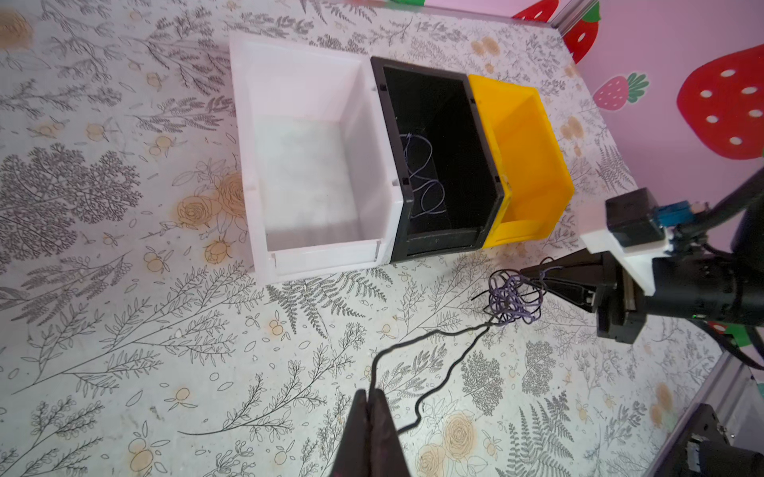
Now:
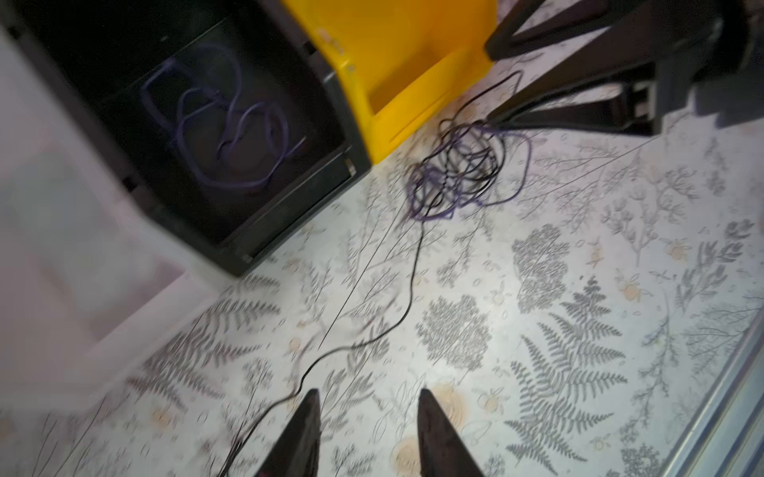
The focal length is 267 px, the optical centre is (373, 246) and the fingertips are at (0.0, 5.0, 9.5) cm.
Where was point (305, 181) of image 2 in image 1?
[453, 233]
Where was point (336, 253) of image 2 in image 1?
[431, 285]
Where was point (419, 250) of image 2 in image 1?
[478, 314]
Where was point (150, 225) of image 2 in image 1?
[399, 205]
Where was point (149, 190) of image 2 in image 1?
[409, 190]
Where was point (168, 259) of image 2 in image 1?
[386, 226]
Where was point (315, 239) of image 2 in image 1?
[423, 269]
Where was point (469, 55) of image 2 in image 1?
[542, 225]
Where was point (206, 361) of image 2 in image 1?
[326, 305]
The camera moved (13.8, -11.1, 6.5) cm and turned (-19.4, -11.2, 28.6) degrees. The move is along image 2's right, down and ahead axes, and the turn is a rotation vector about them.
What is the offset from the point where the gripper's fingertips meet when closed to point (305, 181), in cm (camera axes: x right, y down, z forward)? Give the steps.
Same point in image 1: (453, 233)
Lens distortion: small
With the camera's turn undone = (453, 233) rotated by (19.4, 11.2, -28.6) degrees = (480, 75)
Shift in x = 480 - 305 = 175 px
Pixels from centre = 480 - 373 = 107 px
Depth = (focal length * move right - pixels from centre * move ahead) / shift = (267 * 13.8 - 107 * 6.5) / 175 = (3684.6 - 695.5) / 175 = 2989.1 / 175 = 17.1 cm
Right of the camera: about -4.3 cm
Down from the camera: about -3.9 cm
Offset = (right, down, depth) - fingertips = (-4.3, -3.9, 17.1) - (0.0, 5.0, 9.5) = (-4.3, -8.9, 7.6) cm
Between the fingers? no
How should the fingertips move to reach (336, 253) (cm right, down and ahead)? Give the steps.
Same point in image 1: (431, 285)
Lens distortion: small
With the camera's turn undone = (431, 285) rotated by (19.4, 11.2, -28.6) degrees = (479, 147)
Shift in x = 479 - 336 = 143 px
Pixels from centre = 479 - 373 = 106 px
Depth = (focal length * move right - pixels from centre * move ahead) / shift = (267 * 13.8 - 106 * 6.5) / 143 = (3684.6 - 689) / 143 = 2995.6 / 143 = 20.9 cm
Right of the camera = (x - centre x) * depth / focal length = (336 - 373) * 20.9 / 267 = -2.9 cm
Down from the camera = (y - centre y) * depth / focal length = (253 - 246) * 20.9 / 267 = 0.5 cm
Offset = (right, down, depth) - fingertips = (-2.9, 0.5, 20.9) - (0.0, 5.0, 9.5) = (-2.9, -4.5, 11.4) cm
Between the fingers? no
